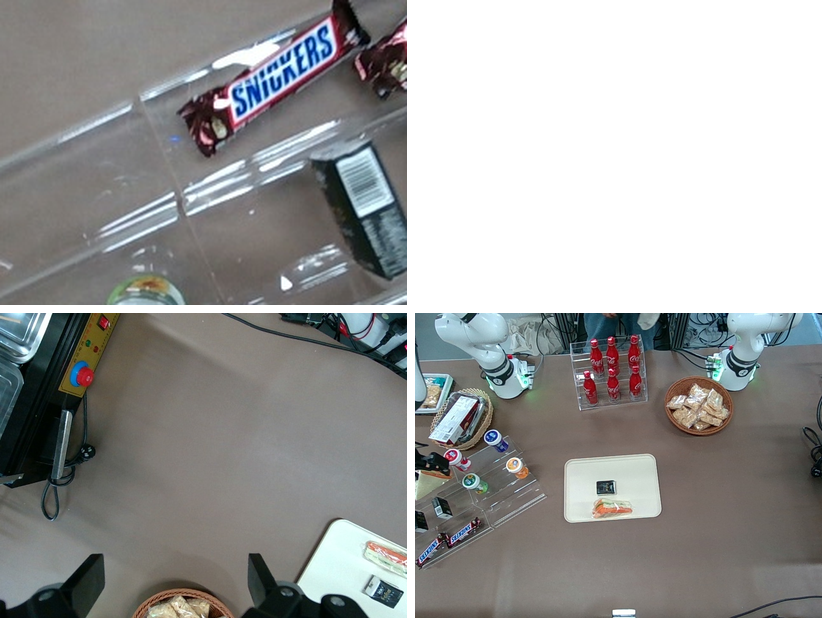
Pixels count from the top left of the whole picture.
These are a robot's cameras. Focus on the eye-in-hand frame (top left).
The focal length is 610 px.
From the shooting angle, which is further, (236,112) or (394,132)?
(394,132)

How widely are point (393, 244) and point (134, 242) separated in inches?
8.23

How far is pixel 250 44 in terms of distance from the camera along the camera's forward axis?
1.526 ft

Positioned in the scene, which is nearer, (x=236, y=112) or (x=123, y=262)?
(x=236, y=112)

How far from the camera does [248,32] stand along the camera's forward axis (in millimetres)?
465

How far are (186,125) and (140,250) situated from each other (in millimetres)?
103

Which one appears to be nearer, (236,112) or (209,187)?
(236,112)

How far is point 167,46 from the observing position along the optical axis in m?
0.46

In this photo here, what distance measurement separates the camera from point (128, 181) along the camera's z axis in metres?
0.46

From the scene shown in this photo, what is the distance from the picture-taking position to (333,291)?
465 mm

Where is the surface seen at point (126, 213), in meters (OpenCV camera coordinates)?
(-0.059, 0.047, 0.463)

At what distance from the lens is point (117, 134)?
463 mm

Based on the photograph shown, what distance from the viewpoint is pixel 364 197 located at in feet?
1.06

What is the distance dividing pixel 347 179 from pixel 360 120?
0.15 metres

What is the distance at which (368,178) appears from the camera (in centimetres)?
32.2

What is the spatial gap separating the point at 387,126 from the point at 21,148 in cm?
27.9

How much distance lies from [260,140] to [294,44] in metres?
0.08

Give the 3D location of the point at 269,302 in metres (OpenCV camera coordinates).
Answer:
(0.051, 0.117, 0.464)

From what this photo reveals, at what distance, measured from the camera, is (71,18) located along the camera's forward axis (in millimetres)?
463

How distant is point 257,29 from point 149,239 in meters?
0.18

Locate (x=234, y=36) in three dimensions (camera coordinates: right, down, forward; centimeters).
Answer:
(2.4, -8.6, 46.5)
